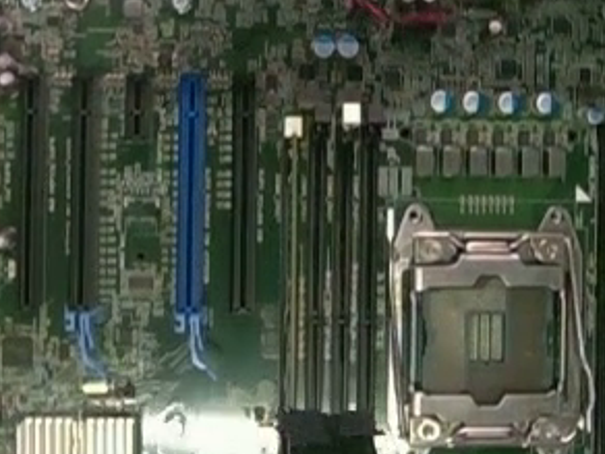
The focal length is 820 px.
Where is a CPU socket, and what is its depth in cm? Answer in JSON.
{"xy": [490, 367], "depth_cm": 32.0}
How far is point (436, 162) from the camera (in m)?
0.323
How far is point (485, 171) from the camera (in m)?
0.320
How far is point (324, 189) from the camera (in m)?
0.320
